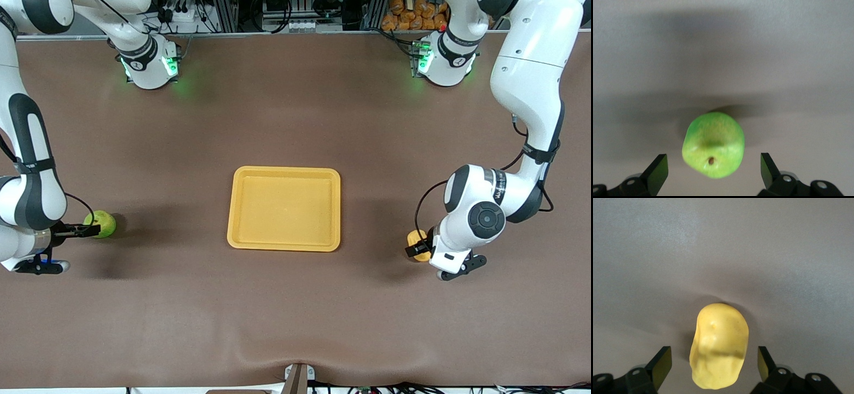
To face the potato near x=719, y=351 head-on, the arm should shift in its camera frame up.
From the viewpoint of this photo, the potato near x=719, y=351 is 14 centimeters away.
